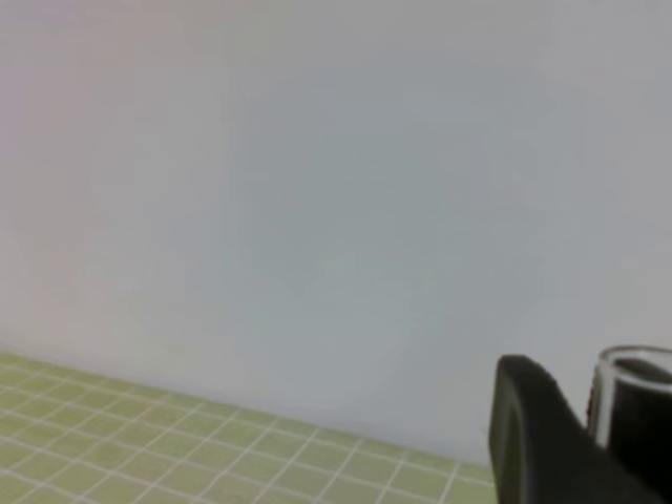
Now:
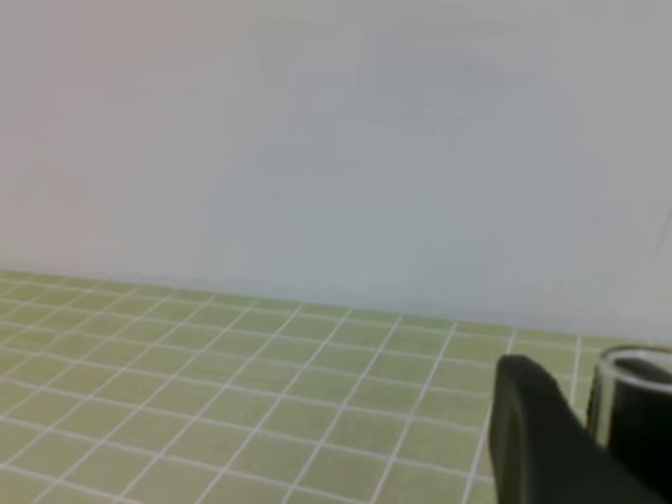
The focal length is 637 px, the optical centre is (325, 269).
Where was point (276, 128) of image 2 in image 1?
[306, 273]
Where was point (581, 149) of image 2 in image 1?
[572, 323]
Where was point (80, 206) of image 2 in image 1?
[125, 317]
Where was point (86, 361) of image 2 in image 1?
[120, 473]
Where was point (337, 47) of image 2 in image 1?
[363, 215]
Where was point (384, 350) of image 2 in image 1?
[390, 486]
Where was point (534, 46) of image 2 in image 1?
[533, 235]
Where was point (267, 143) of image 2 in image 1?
[296, 284]
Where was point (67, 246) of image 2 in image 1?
[109, 350]
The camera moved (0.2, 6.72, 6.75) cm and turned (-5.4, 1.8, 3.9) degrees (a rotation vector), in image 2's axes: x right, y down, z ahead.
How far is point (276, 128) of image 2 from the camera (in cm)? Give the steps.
Same point in image 1: (306, 273)
Lens distortion: small
With the camera's turn undone = (306, 273) rotated by (5.4, -1.8, -3.9) degrees = (284, 215)
Shift in y = 215 - 128 = 87 px
Pixels from centre = 215 - 269 = -54 px
Depth = (focal length * move down - pixels from centre * move ahead) / shift = (637 * 6.72 - (-54) * 6.75) / 87 = (4280.64 - (-364.5)) / 87 = 4645.14 / 87 = 53.4 cm
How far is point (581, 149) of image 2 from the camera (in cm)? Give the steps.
Same point in image 1: (572, 323)
Lens distortion: small
With the camera's turn undone = (572, 323) rotated by (5.4, -1.8, -3.9) degrees = (550, 247)
Shift in y = 247 - 149 = 98 px
Pixels from centre = 247 - 269 = -22 px
Depth = (focal length * move down - pixels from centre * move ahead) / shift = (637 * 6.72 - (-22) * 6.75) / 98 = (4280.64 - (-148.5)) / 98 = 4429.14 / 98 = 45.2 cm
